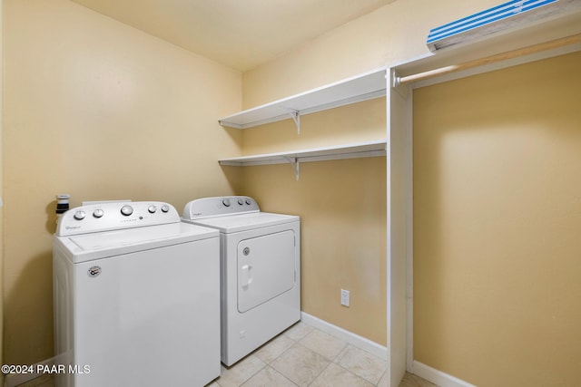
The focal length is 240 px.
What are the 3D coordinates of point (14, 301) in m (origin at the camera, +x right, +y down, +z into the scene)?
(-1.71, 0.67, 1.51)

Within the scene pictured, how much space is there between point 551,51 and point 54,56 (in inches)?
112

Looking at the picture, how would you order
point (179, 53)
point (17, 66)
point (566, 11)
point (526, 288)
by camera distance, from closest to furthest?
point (566, 11) → point (526, 288) → point (17, 66) → point (179, 53)

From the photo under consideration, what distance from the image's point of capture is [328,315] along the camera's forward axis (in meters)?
2.03

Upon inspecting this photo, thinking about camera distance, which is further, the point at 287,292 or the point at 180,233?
the point at 287,292

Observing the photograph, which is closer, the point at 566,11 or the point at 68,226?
the point at 566,11

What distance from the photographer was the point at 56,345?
1.52 meters

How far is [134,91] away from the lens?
1.96 meters

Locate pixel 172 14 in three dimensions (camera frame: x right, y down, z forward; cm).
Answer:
(-86, -131, 179)

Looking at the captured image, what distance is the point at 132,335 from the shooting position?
1183 millimetres

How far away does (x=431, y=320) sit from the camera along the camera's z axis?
1.53 meters

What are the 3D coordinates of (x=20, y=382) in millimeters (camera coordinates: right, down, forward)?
(-1679, 1180, 1516)

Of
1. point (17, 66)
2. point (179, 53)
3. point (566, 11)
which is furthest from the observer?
point (179, 53)

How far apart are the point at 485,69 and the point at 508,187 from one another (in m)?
0.65

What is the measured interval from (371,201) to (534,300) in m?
0.97

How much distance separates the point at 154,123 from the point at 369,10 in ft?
6.19

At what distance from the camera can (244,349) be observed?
1.71 metres

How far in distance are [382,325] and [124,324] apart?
159cm

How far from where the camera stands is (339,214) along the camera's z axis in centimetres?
195

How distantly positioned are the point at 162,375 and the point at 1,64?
1.97 metres

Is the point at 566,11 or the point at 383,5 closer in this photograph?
the point at 566,11

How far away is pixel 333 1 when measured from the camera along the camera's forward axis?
1.65m

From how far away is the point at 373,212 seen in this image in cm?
177
